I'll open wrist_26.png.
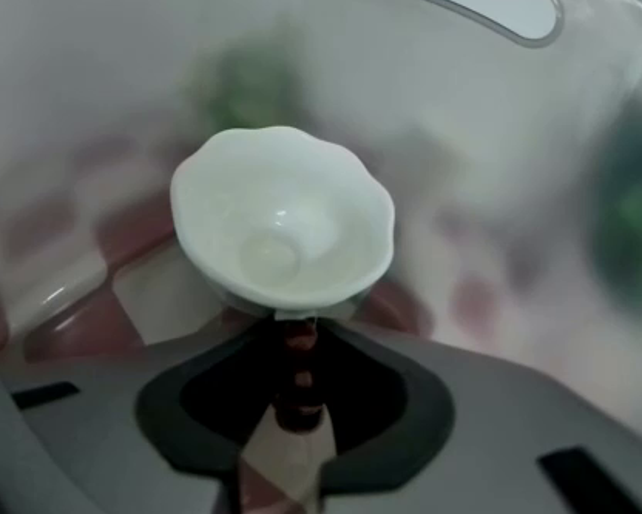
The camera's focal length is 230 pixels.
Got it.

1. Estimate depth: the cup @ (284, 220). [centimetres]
Approx. 13.7 cm
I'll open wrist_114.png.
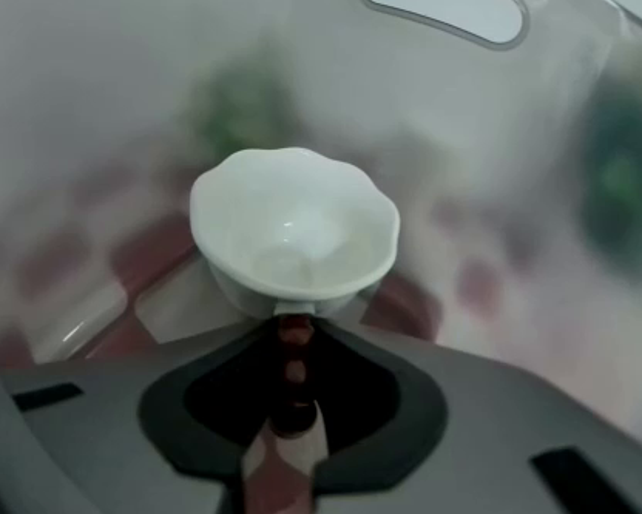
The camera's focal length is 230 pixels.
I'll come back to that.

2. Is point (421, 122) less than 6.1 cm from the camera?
Nope
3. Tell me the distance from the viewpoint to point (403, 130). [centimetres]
Approx. 12.2 cm
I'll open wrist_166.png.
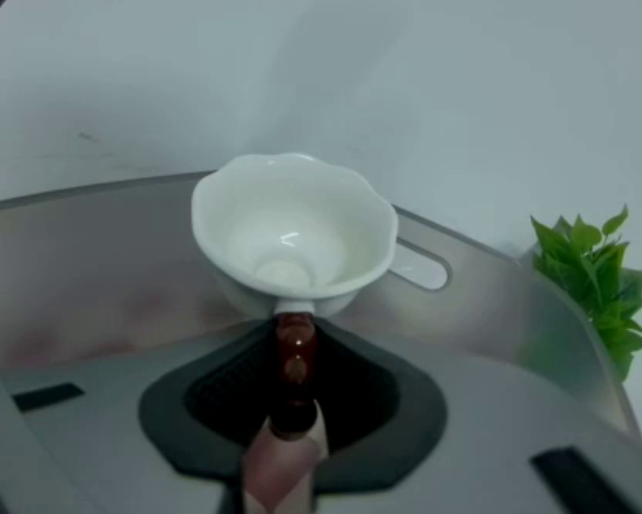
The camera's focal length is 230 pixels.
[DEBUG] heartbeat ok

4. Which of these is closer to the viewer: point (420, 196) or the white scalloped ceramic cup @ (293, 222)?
The white scalloped ceramic cup @ (293, 222)
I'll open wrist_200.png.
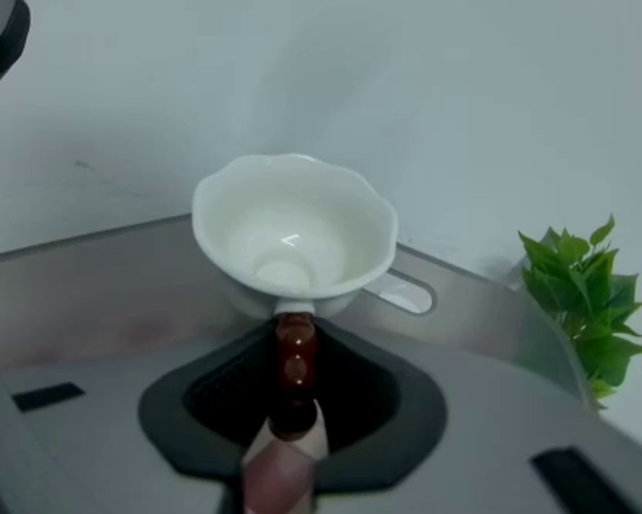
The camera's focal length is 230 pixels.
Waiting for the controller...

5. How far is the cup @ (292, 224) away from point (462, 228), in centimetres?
Approx. 33.1 cm
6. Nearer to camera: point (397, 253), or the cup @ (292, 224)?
The cup @ (292, 224)
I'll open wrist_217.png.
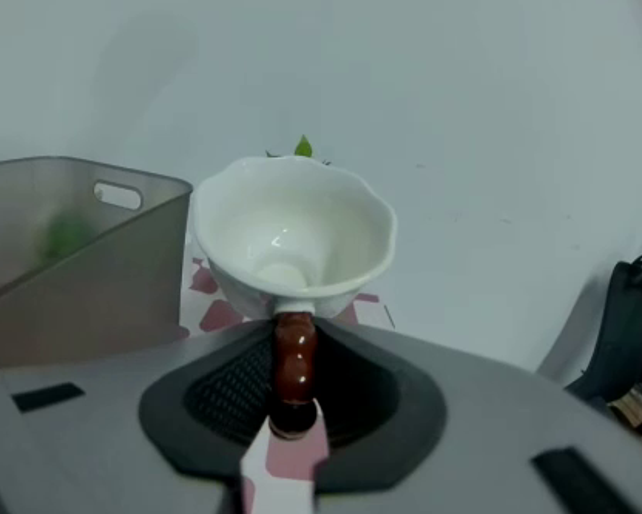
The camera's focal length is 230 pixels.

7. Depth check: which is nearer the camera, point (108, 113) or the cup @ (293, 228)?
The cup @ (293, 228)
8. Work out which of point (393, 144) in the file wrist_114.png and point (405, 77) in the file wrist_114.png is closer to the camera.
Point (405, 77) in the file wrist_114.png
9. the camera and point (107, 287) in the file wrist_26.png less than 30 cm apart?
Yep
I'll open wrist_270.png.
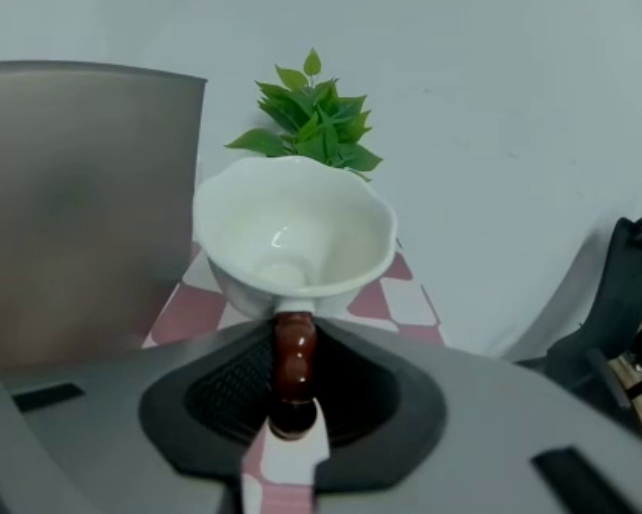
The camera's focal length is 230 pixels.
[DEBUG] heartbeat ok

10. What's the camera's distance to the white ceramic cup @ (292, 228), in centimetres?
Approx. 14.9 cm
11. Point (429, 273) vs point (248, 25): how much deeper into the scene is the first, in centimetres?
Approx. 35.2 cm
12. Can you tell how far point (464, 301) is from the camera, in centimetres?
Approx. 72.5 cm
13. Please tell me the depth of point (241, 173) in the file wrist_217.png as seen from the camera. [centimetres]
Approx. 12.8 cm
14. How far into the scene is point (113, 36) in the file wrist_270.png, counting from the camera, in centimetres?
Approx. 25.6 cm
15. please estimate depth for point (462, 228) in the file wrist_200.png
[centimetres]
Approx. 35.7 cm
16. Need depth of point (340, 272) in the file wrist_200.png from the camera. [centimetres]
Approx. 13.9 cm
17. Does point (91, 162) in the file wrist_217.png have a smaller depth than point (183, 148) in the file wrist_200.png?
Yep
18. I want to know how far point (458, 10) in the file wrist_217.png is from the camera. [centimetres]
Approx. 29.8 cm
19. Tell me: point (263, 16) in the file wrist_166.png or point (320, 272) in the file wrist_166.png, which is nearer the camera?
Point (320, 272) in the file wrist_166.png
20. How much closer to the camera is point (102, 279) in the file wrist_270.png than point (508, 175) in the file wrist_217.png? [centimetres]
34.9 cm
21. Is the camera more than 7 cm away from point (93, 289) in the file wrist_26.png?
Yep
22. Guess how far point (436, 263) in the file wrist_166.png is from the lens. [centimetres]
Approx. 17.6 cm
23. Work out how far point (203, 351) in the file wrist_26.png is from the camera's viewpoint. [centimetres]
Approx. 7.3 cm
